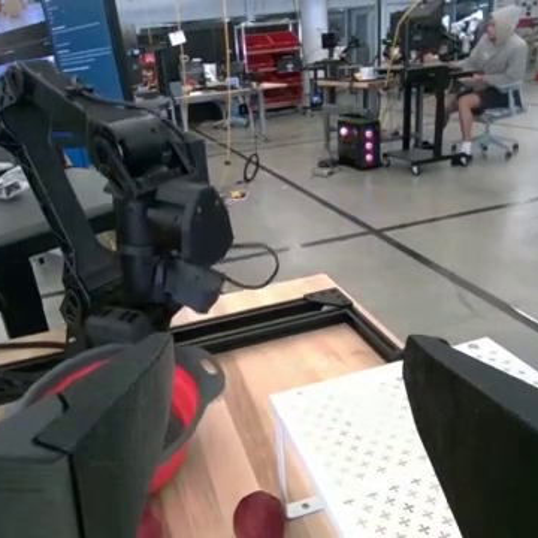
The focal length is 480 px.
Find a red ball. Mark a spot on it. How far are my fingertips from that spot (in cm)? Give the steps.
Where the fingertips would meet: pixel (290, 351), depth ≈ 10.9 cm
Red ball: pixel (262, 513), depth ≈ 41.8 cm
Ahead = object depth - fingertip depth = 41.8 - 10.9 = 30.9 cm
Right of the fingertips ≈ 0.6 cm
Down from the fingertips ≈ 19.3 cm
Straight-line distance = √(ahead² + right² + down²) = √(30.9² + 0.6² + 19.3²) = 36.4 cm
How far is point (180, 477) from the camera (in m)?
0.515
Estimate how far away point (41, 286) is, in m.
0.996
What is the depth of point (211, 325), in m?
0.763
